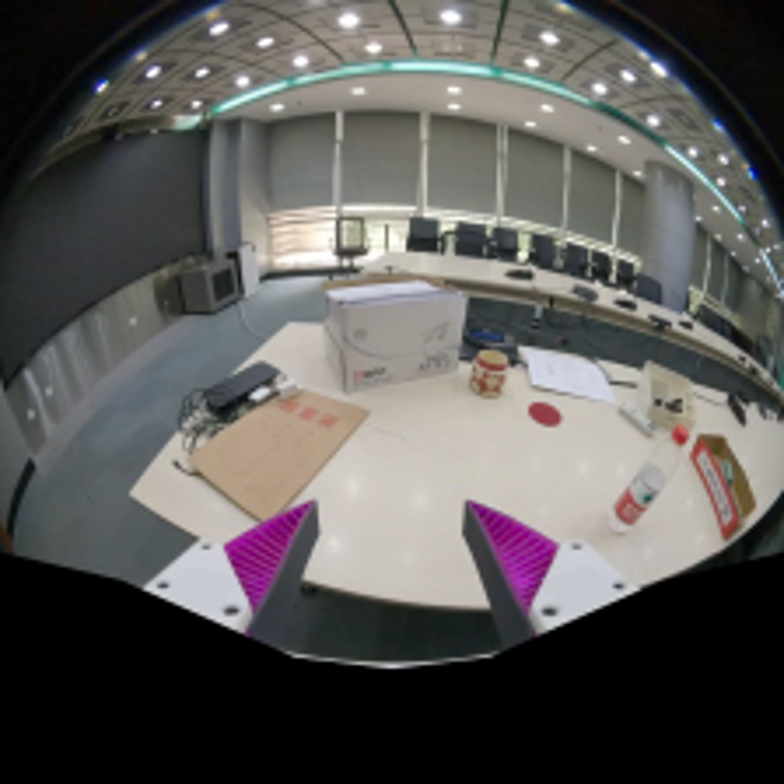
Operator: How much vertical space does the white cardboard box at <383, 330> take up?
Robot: 8.6 in
